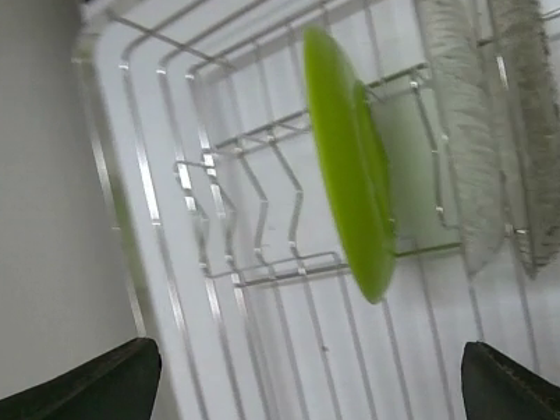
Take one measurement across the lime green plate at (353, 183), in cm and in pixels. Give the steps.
Actual span ~ 13.2 cm
Edge pixels: (319, 28), (385, 292)
Apparent span = sqrt((385 - 319)**2 + (292 - 28)**2) = 272 px
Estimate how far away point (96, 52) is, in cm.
36.2
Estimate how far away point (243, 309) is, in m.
0.468
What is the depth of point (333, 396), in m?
0.432
